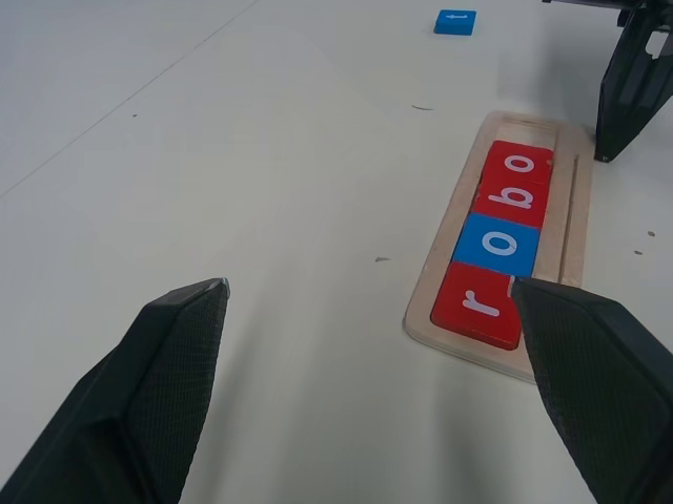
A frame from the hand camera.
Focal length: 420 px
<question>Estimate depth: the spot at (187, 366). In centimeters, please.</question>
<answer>Roughly 7.5 centimeters.</answer>
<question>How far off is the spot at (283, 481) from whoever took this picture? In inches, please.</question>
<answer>Roughly 4.9 inches from the viewpoint.</answer>
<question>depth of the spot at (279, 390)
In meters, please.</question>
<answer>Maybe 0.146 meters.</answer>
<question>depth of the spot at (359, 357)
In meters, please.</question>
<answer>That's 0.149 meters.</answer>
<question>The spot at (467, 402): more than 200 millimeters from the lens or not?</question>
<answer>no</answer>
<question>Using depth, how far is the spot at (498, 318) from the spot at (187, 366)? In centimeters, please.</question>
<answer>Somewhere around 10.5 centimeters.</answer>
